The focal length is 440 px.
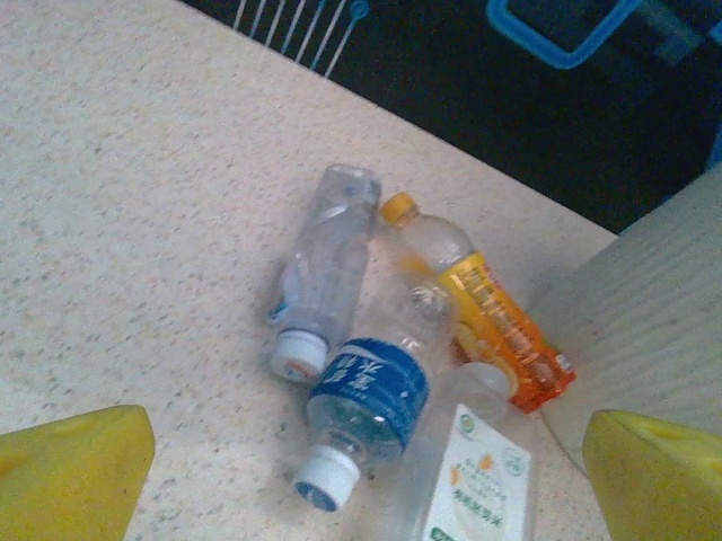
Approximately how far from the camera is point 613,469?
83 millimetres

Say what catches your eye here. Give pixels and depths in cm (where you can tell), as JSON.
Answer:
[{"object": "blue-labelled bottle", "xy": [369, 392], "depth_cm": 23.7}, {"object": "orange-labelled bottle", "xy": [496, 321], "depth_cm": 33.4}, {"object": "clear bottle", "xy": [325, 263]}, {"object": "white-labelled bottle", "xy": [480, 479], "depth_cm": 25.2}]

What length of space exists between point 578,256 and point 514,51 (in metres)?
0.27

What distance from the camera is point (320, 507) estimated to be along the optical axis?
225 mm

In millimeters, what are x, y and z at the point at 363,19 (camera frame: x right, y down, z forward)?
(3, -266, 464)

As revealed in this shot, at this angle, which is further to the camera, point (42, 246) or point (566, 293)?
point (566, 293)

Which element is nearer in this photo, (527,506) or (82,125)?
(527,506)

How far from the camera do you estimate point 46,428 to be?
0.08m

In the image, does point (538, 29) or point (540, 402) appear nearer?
point (540, 402)

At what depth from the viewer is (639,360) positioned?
309 millimetres

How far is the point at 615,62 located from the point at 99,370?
0.57m

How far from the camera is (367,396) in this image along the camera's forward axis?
0.775 feet

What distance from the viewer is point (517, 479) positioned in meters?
0.26

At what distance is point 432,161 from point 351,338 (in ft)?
0.99

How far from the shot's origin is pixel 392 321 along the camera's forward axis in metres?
0.29

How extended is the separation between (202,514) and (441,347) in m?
0.17

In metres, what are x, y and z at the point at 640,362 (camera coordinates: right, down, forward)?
(0.198, 0.066, 0.309)

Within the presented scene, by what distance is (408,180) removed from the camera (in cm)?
47.9
